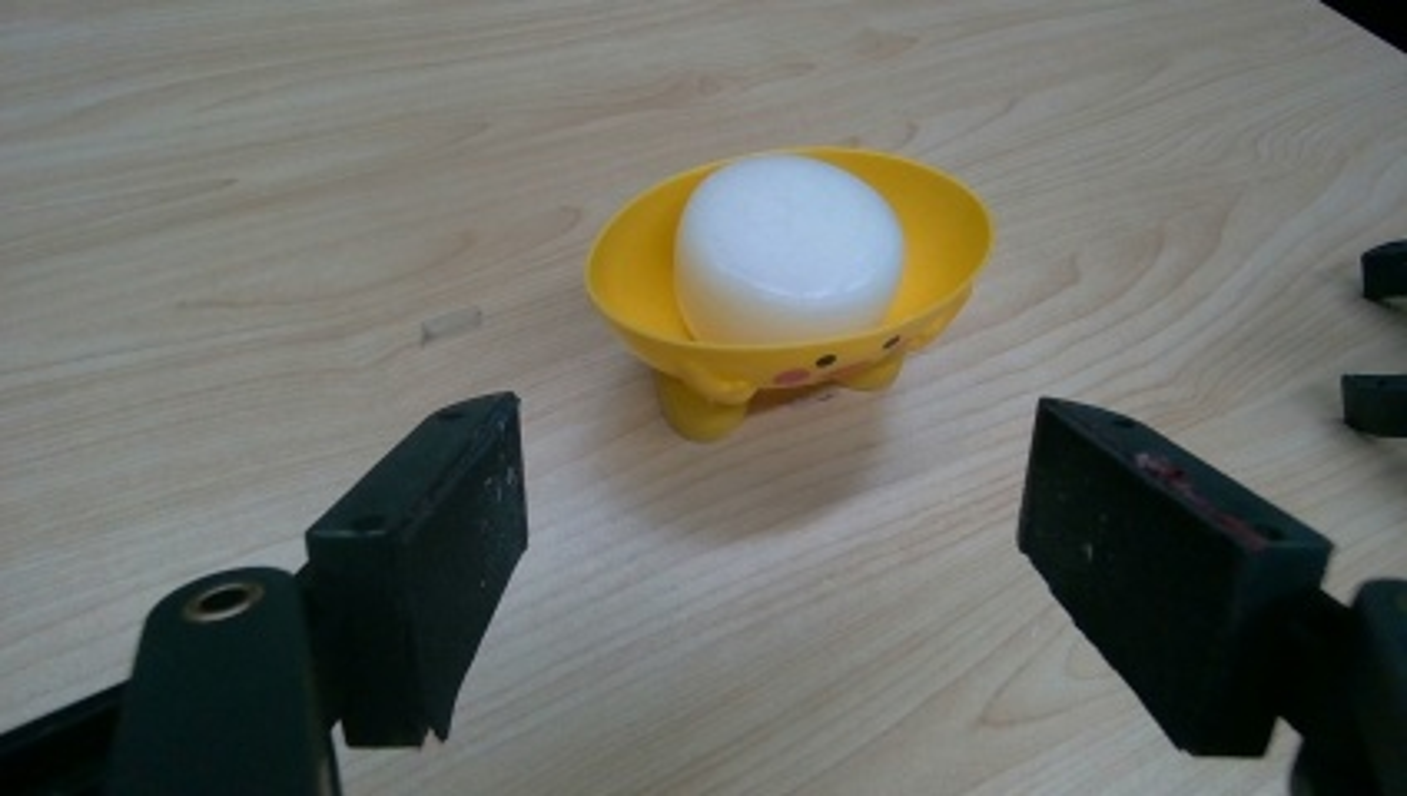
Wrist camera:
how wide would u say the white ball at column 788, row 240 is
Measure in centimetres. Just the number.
6.3

